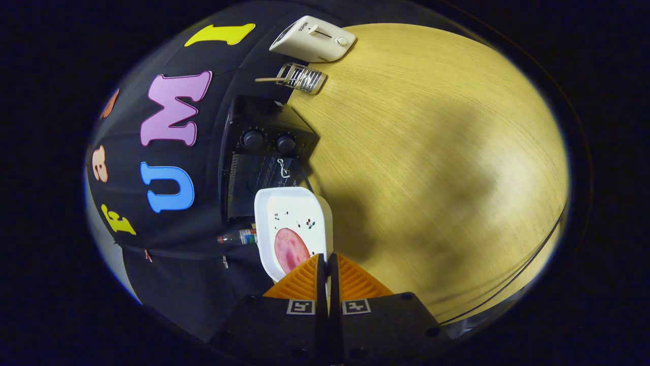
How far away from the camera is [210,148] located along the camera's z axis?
533 mm

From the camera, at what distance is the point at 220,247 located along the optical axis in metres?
0.767

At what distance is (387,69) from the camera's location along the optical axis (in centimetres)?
21.5

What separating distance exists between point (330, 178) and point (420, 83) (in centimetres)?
26.7

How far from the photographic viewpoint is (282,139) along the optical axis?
281 millimetres

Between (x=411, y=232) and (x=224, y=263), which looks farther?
(x=224, y=263)

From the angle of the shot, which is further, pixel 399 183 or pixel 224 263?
pixel 224 263

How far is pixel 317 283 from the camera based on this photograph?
91 millimetres

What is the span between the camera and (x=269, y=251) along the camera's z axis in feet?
0.829

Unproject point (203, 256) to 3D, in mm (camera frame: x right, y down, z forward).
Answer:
(-761, 494, 658)

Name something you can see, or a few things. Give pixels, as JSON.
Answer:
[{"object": "black toaster oven", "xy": [261, 157]}, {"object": "white toaster", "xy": [315, 39]}, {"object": "wire rack", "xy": [300, 77]}]

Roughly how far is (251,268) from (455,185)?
1.040 metres

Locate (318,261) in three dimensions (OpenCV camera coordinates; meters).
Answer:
(-0.009, 0.075, 0.126)

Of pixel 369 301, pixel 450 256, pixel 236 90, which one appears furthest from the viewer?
pixel 236 90

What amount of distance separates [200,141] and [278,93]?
389 mm

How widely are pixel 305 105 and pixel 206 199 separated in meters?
0.704

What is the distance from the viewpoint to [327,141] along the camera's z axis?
1.070ft

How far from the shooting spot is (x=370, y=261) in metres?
0.253
